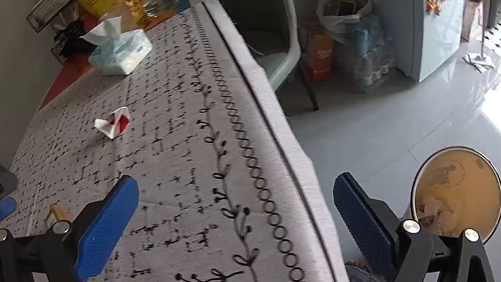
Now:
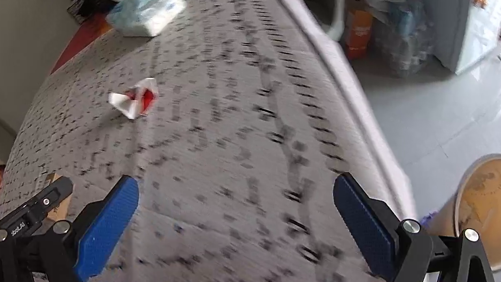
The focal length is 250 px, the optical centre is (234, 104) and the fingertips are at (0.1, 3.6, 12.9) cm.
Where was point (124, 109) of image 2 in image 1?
[105, 131]
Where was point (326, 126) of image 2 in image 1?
[242, 128]
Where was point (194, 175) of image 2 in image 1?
[155, 171]
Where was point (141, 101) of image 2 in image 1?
[118, 124]
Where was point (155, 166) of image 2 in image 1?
[129, 169]
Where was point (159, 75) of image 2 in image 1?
[132, 105]
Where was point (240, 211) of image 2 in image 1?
[184, 189]
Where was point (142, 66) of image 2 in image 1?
[119, 98]
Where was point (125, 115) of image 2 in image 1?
[107, 136]
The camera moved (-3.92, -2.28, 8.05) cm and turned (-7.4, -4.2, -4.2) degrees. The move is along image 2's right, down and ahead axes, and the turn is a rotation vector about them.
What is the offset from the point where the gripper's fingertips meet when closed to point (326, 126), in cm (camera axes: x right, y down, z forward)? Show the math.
Match in image 1: (242, 128)
Lens distortion: too large to triangulate
Depth ≈ 16.9 cm
Right of the camera ≈ 6.5 cm
Down from the camera ≈ 1.5 cm
From the fingertips = (right, down, depth) - fingertips = (6.5, 1.5, 16.9) - (0.1, 3.6, 12.9) = (6.4, -2.1, 4.0) cm
If I closed now, would that point be between the fingertips? no
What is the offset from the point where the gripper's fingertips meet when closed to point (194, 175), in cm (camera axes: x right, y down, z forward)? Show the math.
Match in image 1: (155, 171)
Lens distortion: small
Without the rotation = (155, 171) rotated by (7.4, 4.2, 4.2) degrees = (173, 131)
Disparity in y = 131 - 175 = -44 px
Pixels from centre = 131 - 104 = 27 px
Depth = (focal length · move down - pixels from centre · move ahead) / disparity = (250 · (-2.28) - 27 · 8.05) / (-44) = (-570 - 217.35) / (-44) = -787.35 / (-44) = 17.9 cm
Right of the camera ≈ -3.0 cm
Down from the camera ≈ 5.3 cm
From the fingertips = (right, down, depth) - fingertips = (-3.0, 5.3, 17.9) - (0.1, 3.6, 12.9) = (-3.1, 1.7, 5.0) cm
If I closed now, would that point be between the fingertips? no
